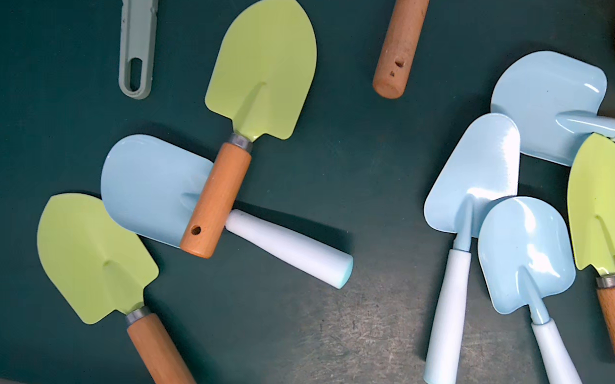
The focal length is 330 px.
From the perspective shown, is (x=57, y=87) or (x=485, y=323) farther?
(x=57, y=87)

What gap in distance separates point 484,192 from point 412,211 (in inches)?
2.23

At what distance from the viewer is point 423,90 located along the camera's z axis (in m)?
0.247

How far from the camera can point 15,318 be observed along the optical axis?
1.065ft

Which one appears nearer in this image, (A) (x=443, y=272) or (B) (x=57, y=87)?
(A) (x=443, y=272)

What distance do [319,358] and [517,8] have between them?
0.306 meters

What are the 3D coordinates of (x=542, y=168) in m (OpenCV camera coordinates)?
(0.187, -0.018, 0.235)

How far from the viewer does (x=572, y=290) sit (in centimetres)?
23.7

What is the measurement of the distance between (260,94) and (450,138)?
0.151m

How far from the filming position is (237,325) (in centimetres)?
29.0

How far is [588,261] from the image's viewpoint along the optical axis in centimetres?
22.4

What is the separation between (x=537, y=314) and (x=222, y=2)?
336 millimetres

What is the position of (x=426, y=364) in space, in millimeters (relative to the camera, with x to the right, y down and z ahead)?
(96, 129, 245)

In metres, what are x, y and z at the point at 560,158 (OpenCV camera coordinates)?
(0.195, -0.025, 0.224)

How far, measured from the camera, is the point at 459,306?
0.237 meters

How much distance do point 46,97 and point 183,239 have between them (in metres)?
0.160

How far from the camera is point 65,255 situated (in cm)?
30.3

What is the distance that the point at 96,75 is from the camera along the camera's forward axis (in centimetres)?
29.3

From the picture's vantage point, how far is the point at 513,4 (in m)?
0.230

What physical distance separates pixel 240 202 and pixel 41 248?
163 millimetres

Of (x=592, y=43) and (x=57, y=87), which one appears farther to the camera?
(x=57, y=87)
